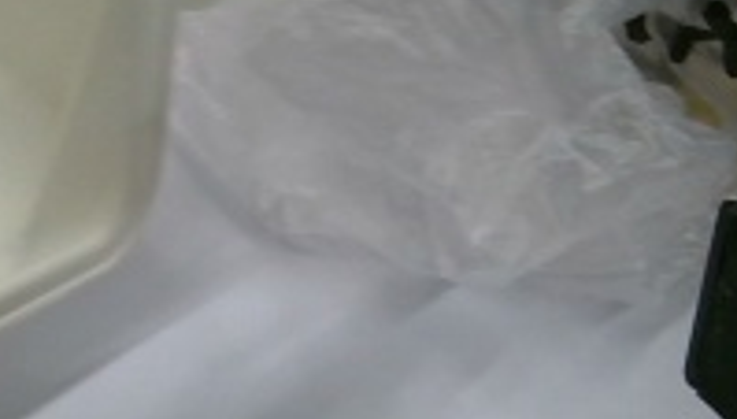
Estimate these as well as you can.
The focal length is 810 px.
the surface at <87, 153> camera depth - 0.148 meters
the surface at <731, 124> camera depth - 0.248 meters
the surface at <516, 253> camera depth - 0.199 meters
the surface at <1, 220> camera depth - 0.164 meters
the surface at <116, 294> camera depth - 0.167 meters
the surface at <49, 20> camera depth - 0.180 meters
